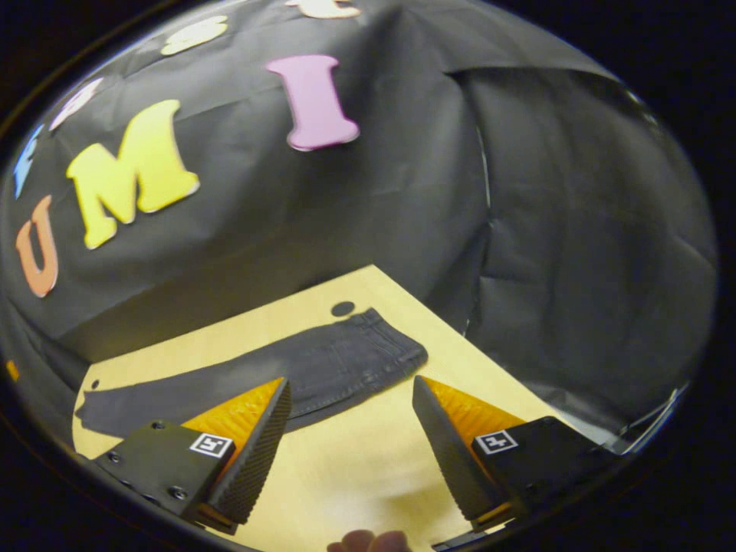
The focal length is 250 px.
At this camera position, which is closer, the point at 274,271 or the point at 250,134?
the point at 250,134

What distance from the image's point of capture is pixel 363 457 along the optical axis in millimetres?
214

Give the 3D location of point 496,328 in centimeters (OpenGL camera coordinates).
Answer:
(47.4, -21.3, -79.7)

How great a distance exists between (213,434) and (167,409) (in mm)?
372

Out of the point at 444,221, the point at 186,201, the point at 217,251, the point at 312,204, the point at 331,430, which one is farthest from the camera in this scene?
the point at 444,221

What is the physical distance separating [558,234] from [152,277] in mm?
1041

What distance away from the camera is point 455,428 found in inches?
3.22

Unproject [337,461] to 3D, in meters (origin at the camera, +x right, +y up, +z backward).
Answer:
(-0.030, -0.249, -0.212)

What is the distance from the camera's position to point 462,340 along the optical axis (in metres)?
0.36

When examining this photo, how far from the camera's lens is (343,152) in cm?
50.0

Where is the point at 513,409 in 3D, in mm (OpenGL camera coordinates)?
(185, -183, -224)

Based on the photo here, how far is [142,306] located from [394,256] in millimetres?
695

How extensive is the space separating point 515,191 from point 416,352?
57.5 cm

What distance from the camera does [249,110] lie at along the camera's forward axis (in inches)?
14.65

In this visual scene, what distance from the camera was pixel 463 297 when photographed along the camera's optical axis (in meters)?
0.78

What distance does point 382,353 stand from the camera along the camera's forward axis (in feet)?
1.16

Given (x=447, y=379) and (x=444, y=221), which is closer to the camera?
(x=447, y=379)

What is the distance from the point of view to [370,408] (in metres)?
0.28

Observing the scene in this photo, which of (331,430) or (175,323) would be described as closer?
(331,430)

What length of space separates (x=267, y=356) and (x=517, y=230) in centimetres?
73.7

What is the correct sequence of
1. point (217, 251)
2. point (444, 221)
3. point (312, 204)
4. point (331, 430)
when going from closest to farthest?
point (331, 430)
point (217, 251)
point (312, 204)
point (444, 221)

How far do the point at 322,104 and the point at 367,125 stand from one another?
4.93 inches

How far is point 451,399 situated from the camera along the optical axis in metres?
0.11
